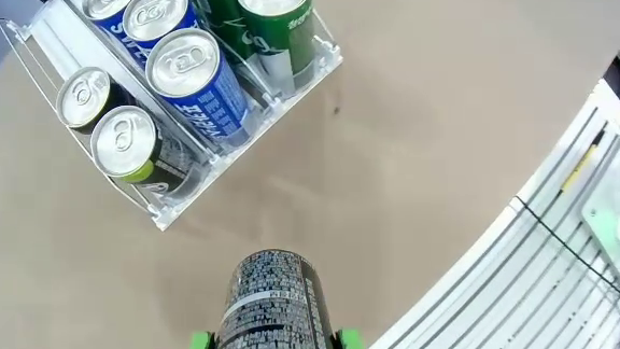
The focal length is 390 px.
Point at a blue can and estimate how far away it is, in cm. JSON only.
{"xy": [187, 70], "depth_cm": 23.3}
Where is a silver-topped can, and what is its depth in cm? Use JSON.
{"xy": [89, 94], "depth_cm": 25.9}
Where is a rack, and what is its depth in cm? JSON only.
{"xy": [61, 42], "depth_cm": 40.1}
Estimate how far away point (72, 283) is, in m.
0.39
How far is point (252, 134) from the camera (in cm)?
36.0
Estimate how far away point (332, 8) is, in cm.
37.1
